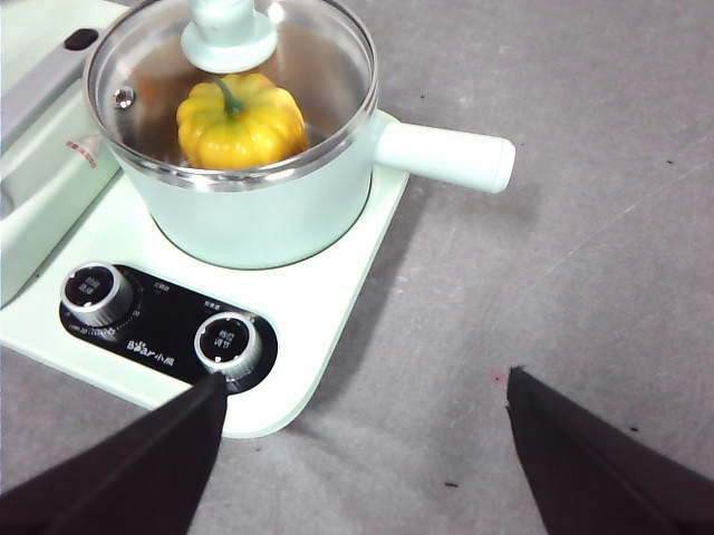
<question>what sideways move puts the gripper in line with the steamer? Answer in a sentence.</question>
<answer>The left-right offset of the steamer with respect to the end effector is 5.2 centimetres to the left.</answer>
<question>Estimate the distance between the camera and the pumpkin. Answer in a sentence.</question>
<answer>Looking through the camera, the pumpkin is about 31.1 centimetres away.</answer>
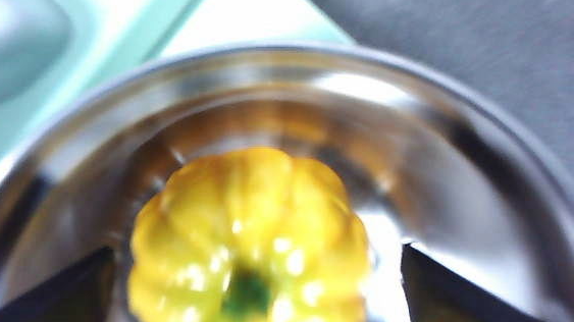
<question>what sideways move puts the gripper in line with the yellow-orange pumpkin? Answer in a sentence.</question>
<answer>The left-right offset of the yellow-orange pumpkin with respect to the end effector is 0.3 centimetres to the left.</answer>
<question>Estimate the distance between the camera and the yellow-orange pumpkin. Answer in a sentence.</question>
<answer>Looking through the camera, the yellow-orange pumpkin is about 13.0 centimetres away.</answer>
